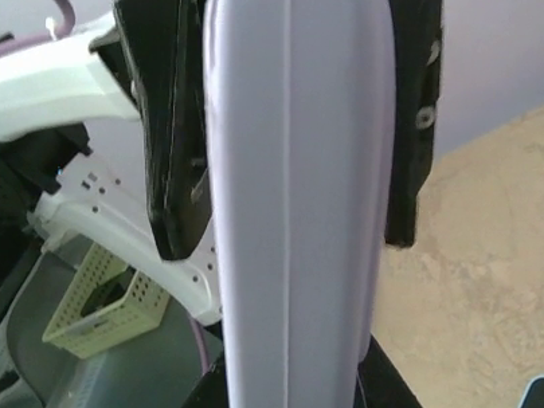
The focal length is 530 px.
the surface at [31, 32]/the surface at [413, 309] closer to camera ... the surface at [413, 309]
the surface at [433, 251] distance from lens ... 60.0 cm
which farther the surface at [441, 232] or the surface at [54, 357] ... the surface at [54, 357]
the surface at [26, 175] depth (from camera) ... 44.0 cm
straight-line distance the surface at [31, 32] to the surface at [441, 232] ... 60.7 cm
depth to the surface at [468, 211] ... 60.9 cm
